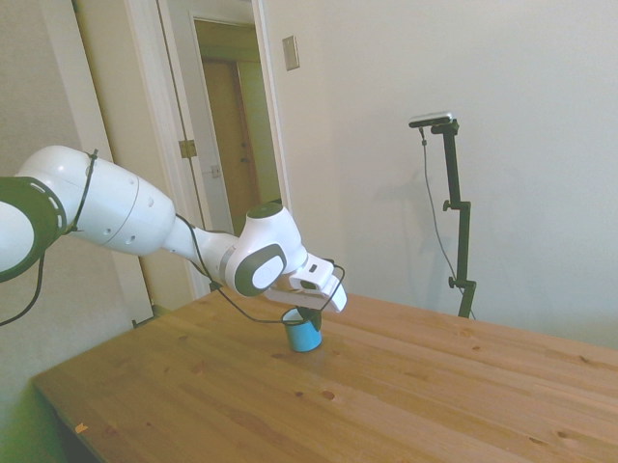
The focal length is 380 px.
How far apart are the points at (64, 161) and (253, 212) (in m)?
0.322
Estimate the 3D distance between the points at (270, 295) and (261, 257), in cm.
22.6
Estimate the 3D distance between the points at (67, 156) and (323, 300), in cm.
51.3
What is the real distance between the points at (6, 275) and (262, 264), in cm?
36.6
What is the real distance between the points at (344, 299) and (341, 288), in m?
0.025
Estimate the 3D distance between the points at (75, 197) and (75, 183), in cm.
1.6
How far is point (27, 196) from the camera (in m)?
0.375
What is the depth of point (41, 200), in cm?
38.8
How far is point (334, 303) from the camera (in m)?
0.765
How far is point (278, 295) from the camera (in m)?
0.854
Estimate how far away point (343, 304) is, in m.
0.781
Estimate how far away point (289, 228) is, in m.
0.711
